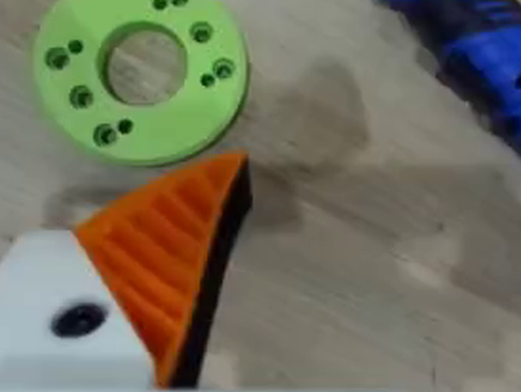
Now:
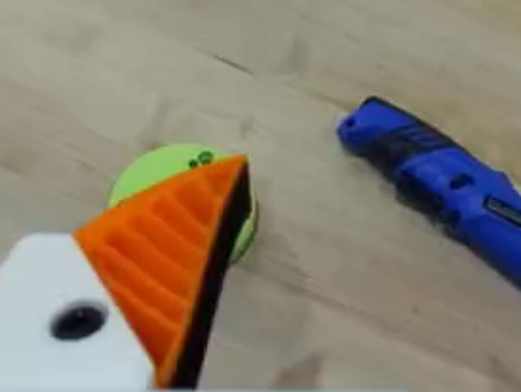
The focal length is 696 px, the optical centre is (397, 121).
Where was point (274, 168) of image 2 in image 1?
[274, 13]
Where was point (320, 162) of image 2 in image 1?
[339, 11]
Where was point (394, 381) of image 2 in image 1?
[405, 314]
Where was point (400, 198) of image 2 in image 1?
[441, 77]
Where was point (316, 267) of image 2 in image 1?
[321, 159]
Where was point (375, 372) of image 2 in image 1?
[382, 298]
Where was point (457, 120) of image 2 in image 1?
out of view
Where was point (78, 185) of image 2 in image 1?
out of view
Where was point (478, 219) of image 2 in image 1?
out of view
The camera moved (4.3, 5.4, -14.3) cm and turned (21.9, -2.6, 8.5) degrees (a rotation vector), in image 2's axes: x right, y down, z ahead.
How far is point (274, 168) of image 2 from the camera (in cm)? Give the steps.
In image 1: (274, 13)
Lens distortion: small
With the camera's turn undone = (274, 13) rotated by (-21.9, 2.6, -8.5) degrees = (310, 299)
Parallax in y = 299 - 168 = 131 px
Pixels from centre = 299 - 121 = 178 px
Depth = (focal length · move down - pixels from centre · move ahead) / parallax = (696 · 5.4 - 178 · (-14.3)) / 131 = (3758.4 - (-2545.4)) / 131 = 6303.8 / 131 = 48.1 cm
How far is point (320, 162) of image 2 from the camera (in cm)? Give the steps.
In image 1: (339, 11)
Lens distortion: small
With the camera's turn undone = (339, 11) rotated by (-21.9, 2.6, -8.5) degrees = (375, 287)
Parallax in y = 287 - 162 = 125 px
Pixels from centre = 287 - 121 = 166 px
Depth = (focal length · move down - pixels from centre · move ahead) / parallax = (696 · 5.4 - 166 · (-14.3)) / 125 = (3758.4 - (-2373.8)) / 125 = 6132.2 / 125 = 49.1 cm
